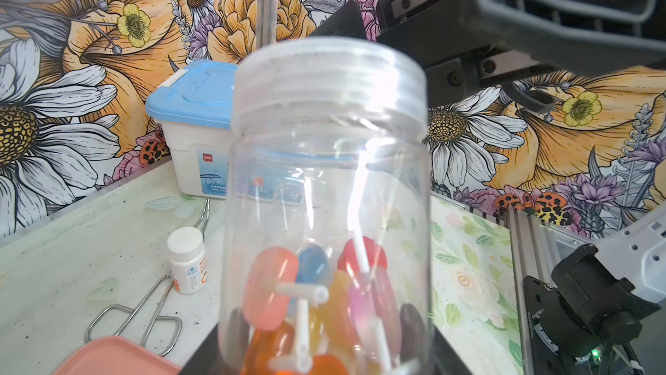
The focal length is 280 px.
(1) First claim: the small white bottle near 186,239 is closer to the camera than the jar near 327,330. Second claim: the jar is closer to the camera than the small white bottle near 186,239. Which should be rejected, the first claim or the second claim?
Solution: The first claim
(2) Advising a photographer using on-camera flash on two matching objects: which risks being underexposed, the small white bottle near 186,239 or the jar?
Solution: The small white bottle
(3) Suppose the camera faces due south. Is the translucent lid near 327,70 on the east or west side of the small white bottle near 186,239?
Solution: West
(4) Taking error as where the robot ended minus where it should be, in image x increasing rightward: if it should be at the jar but ended at the small white bottle near 186,239, is the error positive or negative?
Solution: Negative
